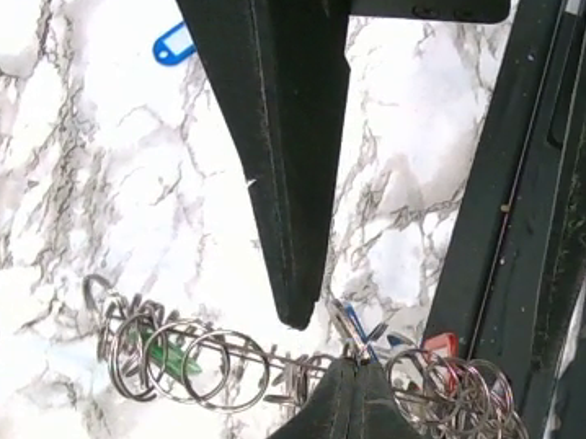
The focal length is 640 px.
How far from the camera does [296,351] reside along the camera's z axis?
42.0 cm

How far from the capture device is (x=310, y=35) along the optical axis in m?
0.130

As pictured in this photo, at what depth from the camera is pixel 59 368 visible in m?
0.415

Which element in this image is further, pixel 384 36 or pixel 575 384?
pixel 384 36

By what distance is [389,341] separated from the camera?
41.3 centimetres

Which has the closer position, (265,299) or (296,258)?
(296,258)

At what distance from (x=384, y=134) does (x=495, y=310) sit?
0.148 meters

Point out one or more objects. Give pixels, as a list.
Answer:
- keyring (275, 371)

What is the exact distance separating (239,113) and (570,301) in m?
0.072

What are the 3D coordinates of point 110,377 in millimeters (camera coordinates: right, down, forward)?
(-115, 101, 414)

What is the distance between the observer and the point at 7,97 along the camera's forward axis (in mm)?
462

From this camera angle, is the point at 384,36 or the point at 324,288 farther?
the point at 384,36

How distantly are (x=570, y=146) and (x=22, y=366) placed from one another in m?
0.393

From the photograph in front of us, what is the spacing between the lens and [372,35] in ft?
1.577

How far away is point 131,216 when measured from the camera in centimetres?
44.2

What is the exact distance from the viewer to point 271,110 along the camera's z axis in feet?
0.386

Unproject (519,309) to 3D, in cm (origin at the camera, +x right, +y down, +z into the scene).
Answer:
(15.9, 6.3, 43.1)

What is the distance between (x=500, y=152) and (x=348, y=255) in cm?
13.8
